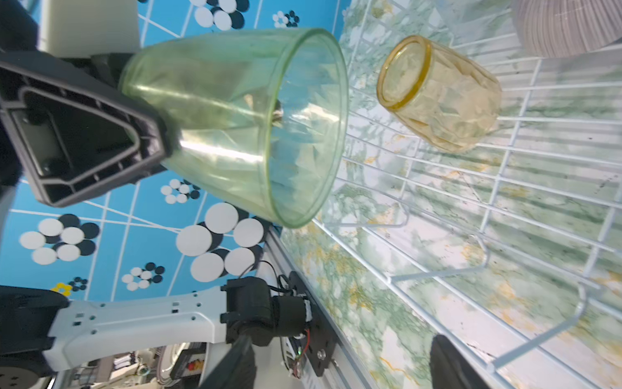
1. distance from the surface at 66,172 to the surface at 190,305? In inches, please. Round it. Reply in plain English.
Somewhere around 13 in.
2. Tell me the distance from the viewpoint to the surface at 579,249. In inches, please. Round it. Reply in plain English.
It's roughly 7 in from the lens.
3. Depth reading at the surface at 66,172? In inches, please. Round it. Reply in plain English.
About 6 in from the camera.
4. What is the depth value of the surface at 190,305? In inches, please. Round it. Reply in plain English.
About 17 in from the camera.
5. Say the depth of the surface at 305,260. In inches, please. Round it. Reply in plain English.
The camera is 22 in from the surface at 305,260.
